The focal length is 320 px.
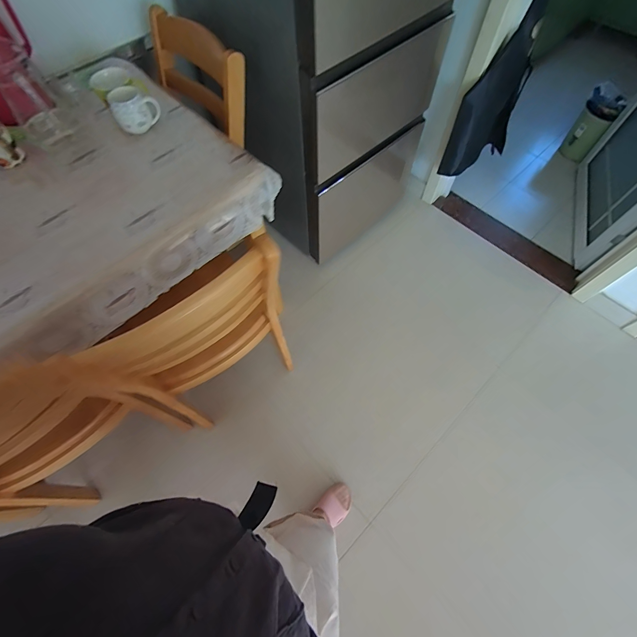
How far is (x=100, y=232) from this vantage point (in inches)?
28.71

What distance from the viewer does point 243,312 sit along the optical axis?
31.69 inches

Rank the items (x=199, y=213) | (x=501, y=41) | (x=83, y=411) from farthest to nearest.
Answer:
(x=501, y=41), (x=83, y=411), (x=199, y=213)

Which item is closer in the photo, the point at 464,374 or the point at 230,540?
the point at 230,540

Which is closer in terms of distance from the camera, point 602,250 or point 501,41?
point 501,41

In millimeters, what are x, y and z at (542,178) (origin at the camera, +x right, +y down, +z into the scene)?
(1410, -883, 2041)

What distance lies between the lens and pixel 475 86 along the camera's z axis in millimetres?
1218

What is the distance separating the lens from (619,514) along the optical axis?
49.92 inches

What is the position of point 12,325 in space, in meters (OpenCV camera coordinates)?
(-0.609, 0.014, 0.637)

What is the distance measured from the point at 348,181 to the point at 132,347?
149.5 centimetres

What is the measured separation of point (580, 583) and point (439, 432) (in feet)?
2.289

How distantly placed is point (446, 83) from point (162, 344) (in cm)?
138.1

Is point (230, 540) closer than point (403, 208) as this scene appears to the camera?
Yes

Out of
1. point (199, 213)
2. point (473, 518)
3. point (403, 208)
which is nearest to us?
point (199, 213)

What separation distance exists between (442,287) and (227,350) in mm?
1197

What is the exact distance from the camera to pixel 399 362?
4.569ft

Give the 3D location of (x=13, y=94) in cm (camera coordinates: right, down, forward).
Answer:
(-69.6, -51.2, 73.2)

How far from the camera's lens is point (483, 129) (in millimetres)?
1361

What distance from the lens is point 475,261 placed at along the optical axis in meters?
1.661

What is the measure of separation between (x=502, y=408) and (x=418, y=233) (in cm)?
103.4

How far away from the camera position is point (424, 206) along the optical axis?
175.3cm

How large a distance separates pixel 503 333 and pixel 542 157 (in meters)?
1.350

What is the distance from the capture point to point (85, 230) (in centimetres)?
73.1
